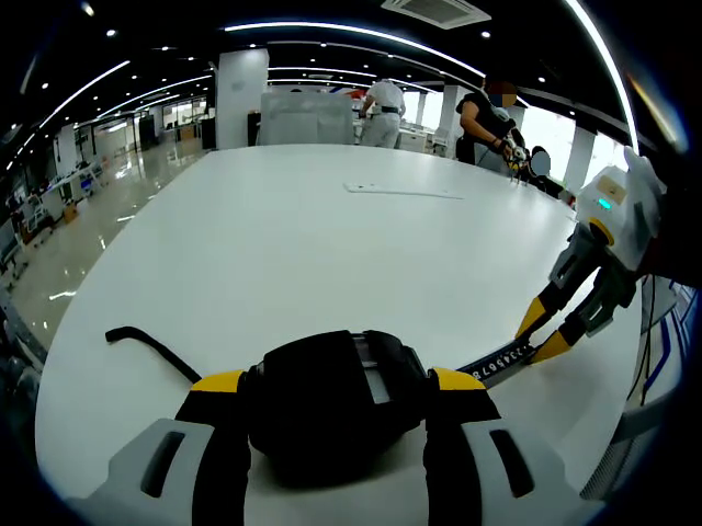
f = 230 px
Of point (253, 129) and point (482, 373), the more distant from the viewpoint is point (253, 129).
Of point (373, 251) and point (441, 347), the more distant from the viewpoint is point (373, 251).
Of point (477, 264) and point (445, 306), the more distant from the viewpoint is point (477, 264).
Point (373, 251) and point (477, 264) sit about 154 millimetres from each other.
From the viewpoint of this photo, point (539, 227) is 497 millimetres away.
